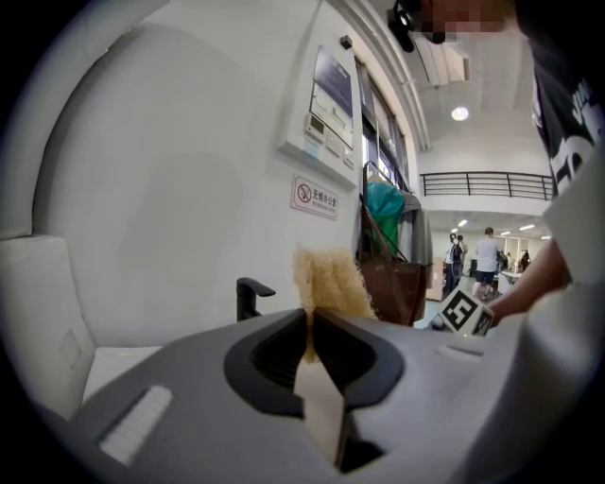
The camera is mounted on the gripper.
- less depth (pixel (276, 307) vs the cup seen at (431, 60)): No cup in this image.
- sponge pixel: (326, 279)
